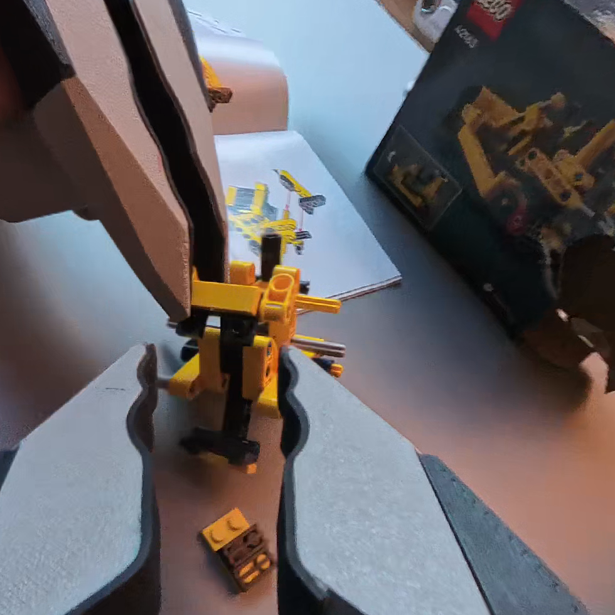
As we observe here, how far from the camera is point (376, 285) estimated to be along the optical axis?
0.940 feet

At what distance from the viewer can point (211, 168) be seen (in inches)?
6.58

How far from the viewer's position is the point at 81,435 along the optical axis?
89 mm

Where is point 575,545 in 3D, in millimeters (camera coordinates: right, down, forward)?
(119, 110, 238)

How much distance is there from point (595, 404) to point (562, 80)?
0.552 feet

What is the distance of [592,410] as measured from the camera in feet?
1.010

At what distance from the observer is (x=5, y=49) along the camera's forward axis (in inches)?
4.61

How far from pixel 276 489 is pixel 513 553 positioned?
0.120 meters

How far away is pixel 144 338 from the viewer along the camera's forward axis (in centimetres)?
19.8

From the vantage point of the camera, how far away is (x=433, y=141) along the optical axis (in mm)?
312

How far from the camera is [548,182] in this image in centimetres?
27.7

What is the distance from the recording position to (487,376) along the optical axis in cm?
28.3

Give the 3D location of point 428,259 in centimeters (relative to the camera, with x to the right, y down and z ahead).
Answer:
(6.7, -2.3, 32.5)

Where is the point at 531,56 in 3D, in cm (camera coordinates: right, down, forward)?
(9.3, -10.4, 26.6)

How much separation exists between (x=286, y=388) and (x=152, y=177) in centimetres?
6.4
